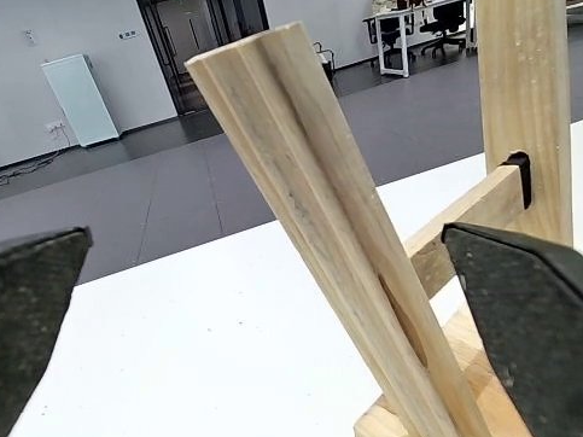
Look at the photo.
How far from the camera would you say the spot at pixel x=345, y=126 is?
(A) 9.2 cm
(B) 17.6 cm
(A) 9.2 cm
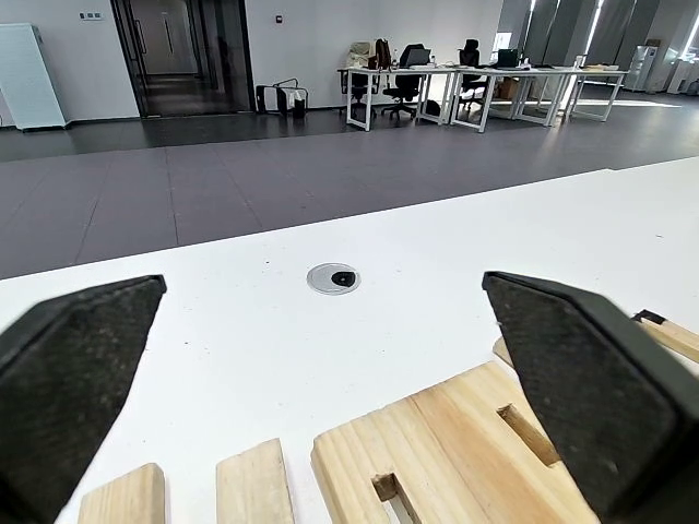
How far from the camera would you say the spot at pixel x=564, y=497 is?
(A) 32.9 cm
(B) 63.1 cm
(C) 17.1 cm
(C) 17.1 cm
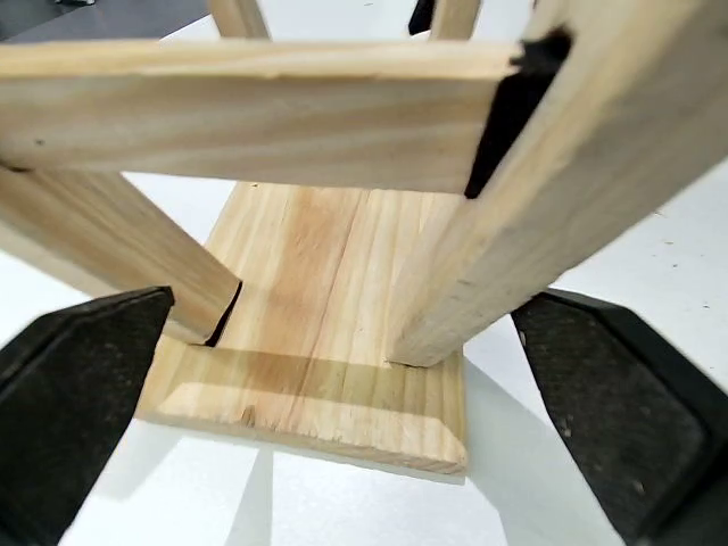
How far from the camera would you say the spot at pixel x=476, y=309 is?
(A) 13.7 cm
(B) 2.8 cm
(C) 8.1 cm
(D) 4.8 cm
(C) 8.1 cm
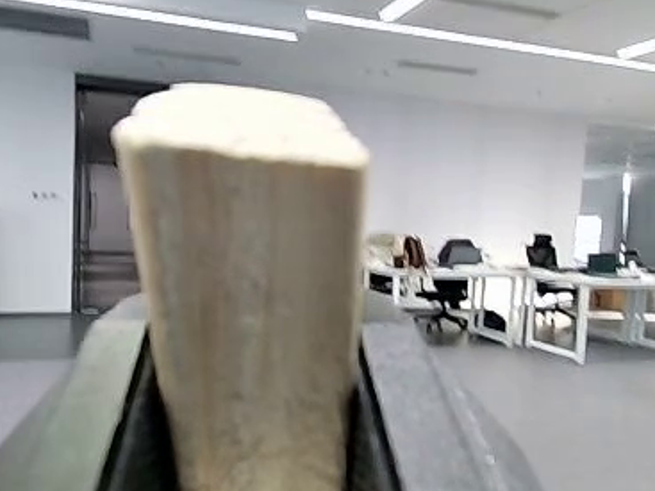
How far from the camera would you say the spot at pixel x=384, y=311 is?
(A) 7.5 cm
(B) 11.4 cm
(A) 7.5 cm
